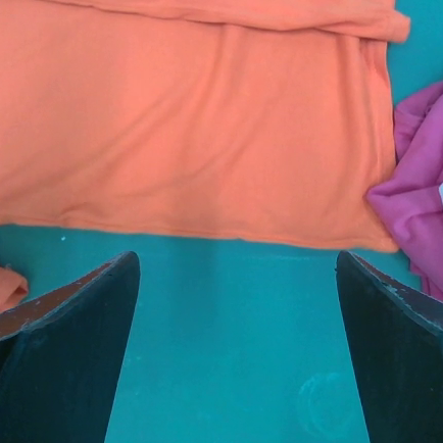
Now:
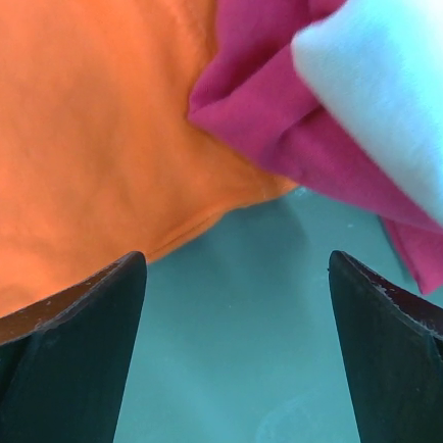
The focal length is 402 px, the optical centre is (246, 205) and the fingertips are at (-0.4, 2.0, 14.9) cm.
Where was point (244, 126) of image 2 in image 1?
[395, 208]
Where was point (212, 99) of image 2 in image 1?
[382, 194]
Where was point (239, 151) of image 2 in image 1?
[384, 218]
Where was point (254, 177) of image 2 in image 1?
[378, 236]
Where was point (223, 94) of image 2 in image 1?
[387, 194]
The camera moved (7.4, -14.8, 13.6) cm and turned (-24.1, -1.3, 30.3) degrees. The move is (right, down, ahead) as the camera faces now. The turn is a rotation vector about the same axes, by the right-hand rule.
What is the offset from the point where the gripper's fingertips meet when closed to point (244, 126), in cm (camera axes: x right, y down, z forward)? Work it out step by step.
Same point in image 1: (395, 208)
Lens distortion: small
Corrected for the turn = (395, 208) rotated by (24.1, 1.3, -30.3) degrees = (356, -58)
Parallax in y = -58 - 126 = -184 px
Pixels from centre = -58 - 205 = -263 px
Depth = (focal length × move down - pixels from centre × move ahead) / parallax = (402 × (-14.8) - (-263) × 13.6) / (-184) = (-5949.6 - (-3576.8)) / (-184) = -2372.8 / (-184) = 12.9 cm
Right of the camera = (x - centre x) × depth / focal length = (244 - 246) × 12.9 / 402 = -0.1 cm
Down from the camera = (y - centre y) × depth / focal length = (126 - 205) × 12.9 / 402 = -2.5 cm
Offset = (right, down, depth) - fingertips = (-0.1, -2.5, 12.9) - (-0.4, 2.0, 14.9) = (0.3, -4.5, -2.0) cm
Would closing now pinch that exact spot? no
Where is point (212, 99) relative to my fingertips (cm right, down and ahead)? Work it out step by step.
Same point in image 1: (382, 194)
Lens distortion: small
Corrected for the turn = (382, 194) rotated by (24.1, 1.3, -30.3) degrees = (336, -66)
Parallax in y = -66 - 99 = -165 px
Pixels from centre = -66 - 205 = -271 px
Depth = (focal length × move down - pixels from centre × move ahead) / parallax = (402 × (-14.8) - (-271) × 13.6) / (-165) = (-5949.6 - (-3685.6)) / (-165) = -2264 / (-165) = 13.7 cm
Right of the camera = (x - centre x) × depth / focal length = (212 - 246) × 13.7 / 402 = -1.2 cm
Down from the camera = (y - centre y) × depth / focal length = (99 - 205) × 13.7 / 402 = -3.6 cm
Offset = (right, down, depth) - fingertips = (-1.2, -3.6, 13.7) - (-0.4, 2.0, 14.9) = (-0.8, -5.6, -1.2) cm
Would closing now pinch that exact spot? no
